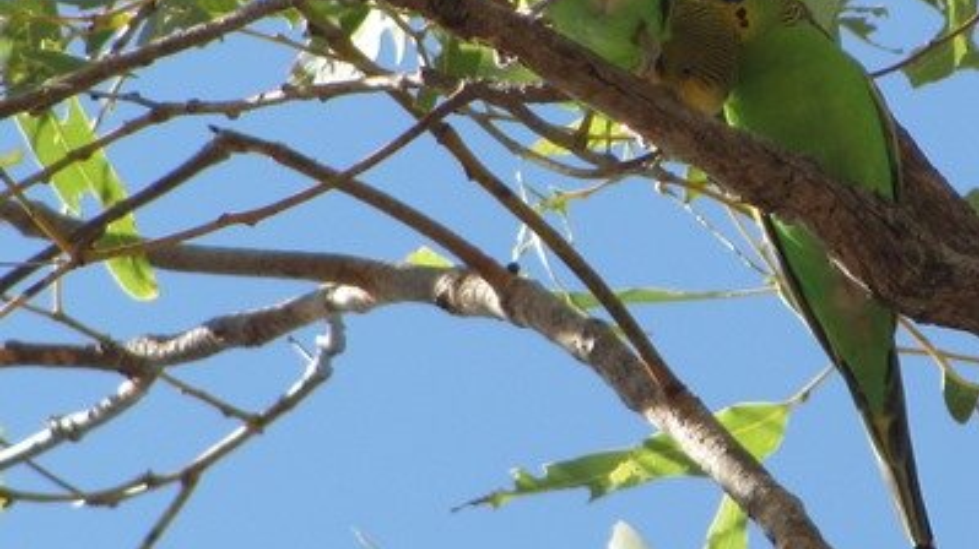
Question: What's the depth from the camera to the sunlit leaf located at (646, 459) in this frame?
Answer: Around 28.2 inches.

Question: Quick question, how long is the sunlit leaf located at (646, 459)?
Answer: Around 3.1 inches.

